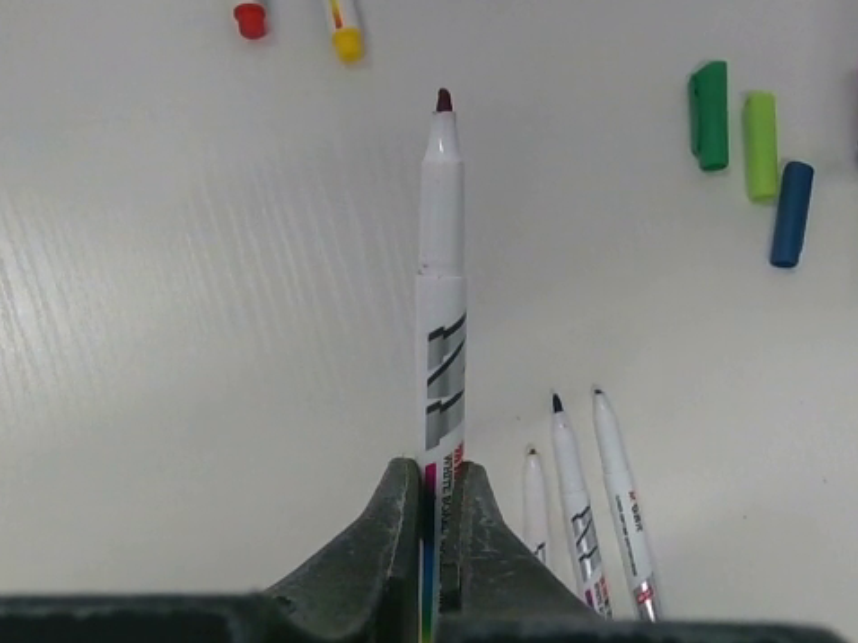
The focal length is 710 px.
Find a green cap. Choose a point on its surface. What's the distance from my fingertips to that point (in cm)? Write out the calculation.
Where the fingertips would meet: pixel (479, 485), depth ≈ 14.9 cm
Green cap: pixel (709, 81), depth ≈ 27.4 cm
Forward = object depth - fingertip depth = 27.4 - 14.9 = 12.5 cm
Right of the fingertips ≈ 9.2 cm
Down from the fingertips ≈ -14.2 cm
Distance = sqrt(forward^2 + right^2 + down^2) = sqrt(12.5^2 + 9.2^2 + (-14.2)^2) = 21.0 cm
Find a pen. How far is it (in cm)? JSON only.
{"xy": [573, 489], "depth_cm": 25.8}
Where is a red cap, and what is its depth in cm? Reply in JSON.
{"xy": [250, 15], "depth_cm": 23.6}
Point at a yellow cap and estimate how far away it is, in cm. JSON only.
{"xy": [345, 40], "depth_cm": 24.5}
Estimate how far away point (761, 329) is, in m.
0.28
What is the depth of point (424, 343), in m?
0.13
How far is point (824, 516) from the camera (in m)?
0.28
